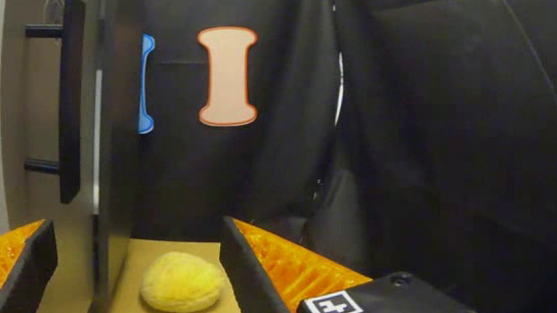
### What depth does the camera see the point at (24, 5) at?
Around 5.0 inches.

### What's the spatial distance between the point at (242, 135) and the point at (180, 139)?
Around 7.5 inches.

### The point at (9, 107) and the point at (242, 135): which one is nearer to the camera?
The point at (9, 107).

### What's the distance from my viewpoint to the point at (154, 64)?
Around 33.4 inches.

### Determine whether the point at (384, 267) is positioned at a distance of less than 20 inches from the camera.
No.

